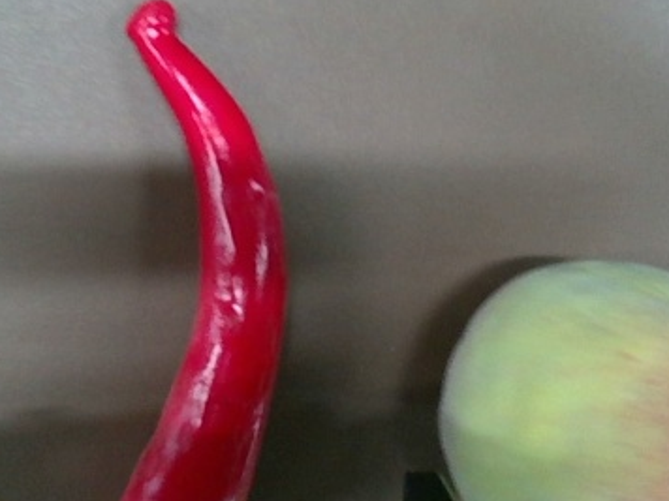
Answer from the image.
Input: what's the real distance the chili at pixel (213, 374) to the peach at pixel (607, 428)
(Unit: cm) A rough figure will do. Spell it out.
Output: nine centimetres
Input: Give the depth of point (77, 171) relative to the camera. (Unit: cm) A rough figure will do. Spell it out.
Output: eighteen centimetres
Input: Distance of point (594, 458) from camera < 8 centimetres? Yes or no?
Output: no
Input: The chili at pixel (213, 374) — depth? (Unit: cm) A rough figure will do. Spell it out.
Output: seventeen centimetres
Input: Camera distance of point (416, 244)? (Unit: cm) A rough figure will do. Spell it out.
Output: twenty-one centimetres
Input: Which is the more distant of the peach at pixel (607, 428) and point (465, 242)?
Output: point (465, 242)
